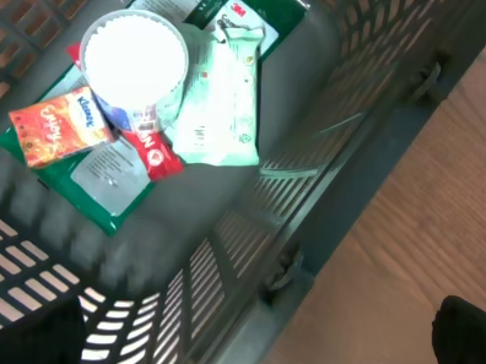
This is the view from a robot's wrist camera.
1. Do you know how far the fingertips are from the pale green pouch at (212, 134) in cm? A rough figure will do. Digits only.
30
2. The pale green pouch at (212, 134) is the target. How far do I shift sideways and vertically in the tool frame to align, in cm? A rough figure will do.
left by 4, then down by 6
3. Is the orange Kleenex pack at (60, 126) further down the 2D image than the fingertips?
No
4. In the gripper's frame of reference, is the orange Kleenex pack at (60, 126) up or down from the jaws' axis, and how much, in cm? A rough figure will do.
down by 4
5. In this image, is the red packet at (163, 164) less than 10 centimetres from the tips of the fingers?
No
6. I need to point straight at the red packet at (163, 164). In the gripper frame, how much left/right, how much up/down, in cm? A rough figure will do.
left by 9, then down by 8
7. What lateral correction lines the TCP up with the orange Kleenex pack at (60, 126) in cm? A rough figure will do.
left by 17
